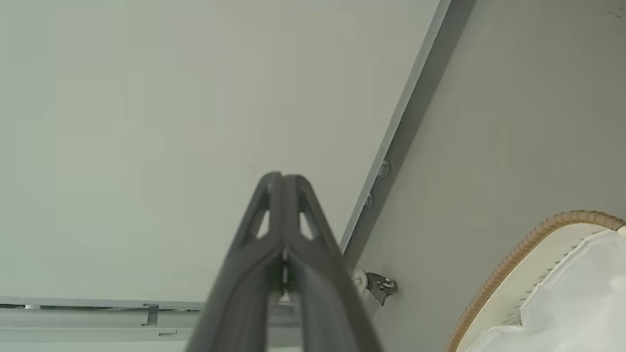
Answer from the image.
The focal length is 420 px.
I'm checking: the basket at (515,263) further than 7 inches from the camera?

Yes.

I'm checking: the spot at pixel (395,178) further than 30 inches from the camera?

Yes.

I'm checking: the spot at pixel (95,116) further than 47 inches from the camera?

No.

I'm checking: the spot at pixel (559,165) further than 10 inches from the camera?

Yes.

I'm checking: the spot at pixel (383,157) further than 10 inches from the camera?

Yes.

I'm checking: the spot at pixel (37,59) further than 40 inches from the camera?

No.

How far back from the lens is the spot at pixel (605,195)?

About 20.7 inches.

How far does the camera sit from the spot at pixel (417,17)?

About 28.2 inches.

